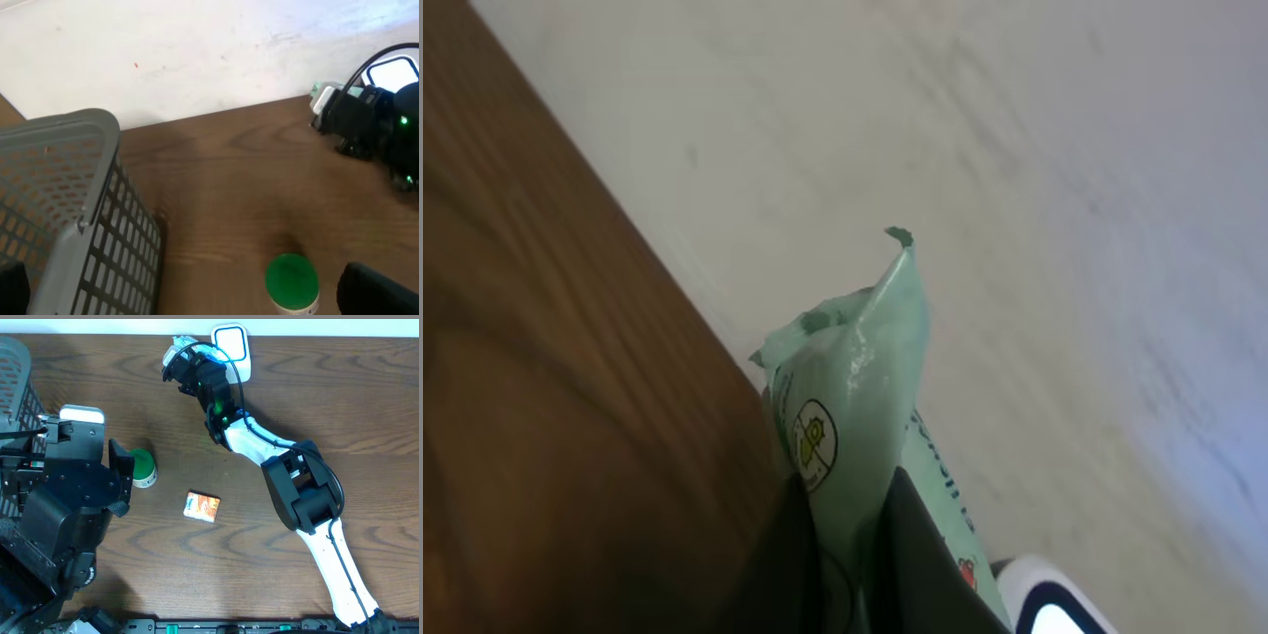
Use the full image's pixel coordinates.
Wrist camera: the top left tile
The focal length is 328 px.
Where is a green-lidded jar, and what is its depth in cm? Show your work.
Pixel: (291, 283)
Endpoints: (266, 287), (318, 287)
Apparent size = 318 - 266 = 52 px
Real size ≈ 6.4 cm
Depth = focal length · real size / apparent size = 328 · 6.4 / 52 = 40.4 cm
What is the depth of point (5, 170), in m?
0.525
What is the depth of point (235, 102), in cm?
72.3
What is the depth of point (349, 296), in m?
0.088
